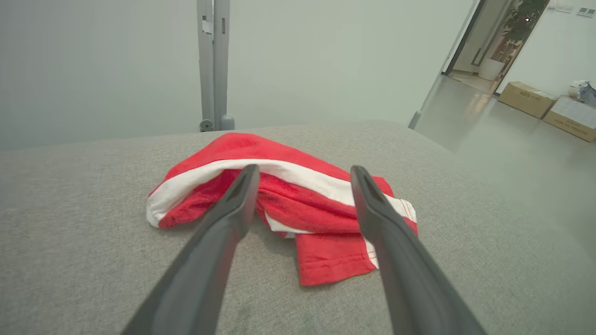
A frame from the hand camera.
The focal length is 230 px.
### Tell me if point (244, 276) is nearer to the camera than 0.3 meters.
yes

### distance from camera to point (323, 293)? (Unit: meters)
approximately 0.188 meters

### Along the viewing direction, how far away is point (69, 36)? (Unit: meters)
approximately 0.418 meters

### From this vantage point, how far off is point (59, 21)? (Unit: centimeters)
approximately 39.9 centimeters

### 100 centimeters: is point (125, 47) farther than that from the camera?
no

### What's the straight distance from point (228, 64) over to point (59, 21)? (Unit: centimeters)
approximately 33.6 centimeters

